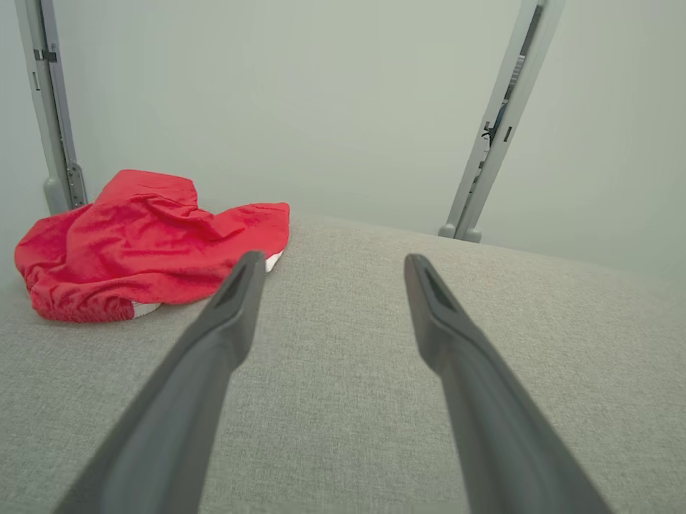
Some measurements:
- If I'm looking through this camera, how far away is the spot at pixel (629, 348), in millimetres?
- 365 mm
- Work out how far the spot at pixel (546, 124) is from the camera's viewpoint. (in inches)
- 30.8 in
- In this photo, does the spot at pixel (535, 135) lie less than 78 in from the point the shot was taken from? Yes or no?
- Yes
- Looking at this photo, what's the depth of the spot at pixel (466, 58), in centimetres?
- 72.3 cm
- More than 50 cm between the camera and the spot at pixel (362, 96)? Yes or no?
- Yes
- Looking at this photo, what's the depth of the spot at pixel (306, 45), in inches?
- 28.0 in
